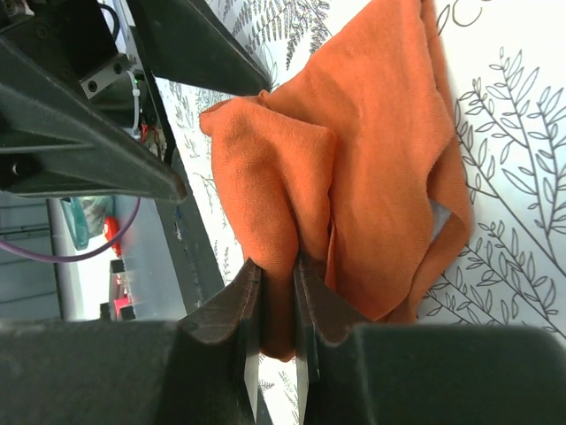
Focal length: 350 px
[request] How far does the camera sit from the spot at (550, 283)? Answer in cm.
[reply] about 8.5 centimeters
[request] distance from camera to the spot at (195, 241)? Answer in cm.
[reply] about 31.5 centimeters
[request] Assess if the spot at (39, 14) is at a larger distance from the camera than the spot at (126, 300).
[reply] nope
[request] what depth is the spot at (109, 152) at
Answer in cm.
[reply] about 12.6 centimeters
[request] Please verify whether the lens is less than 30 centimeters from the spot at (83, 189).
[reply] yep
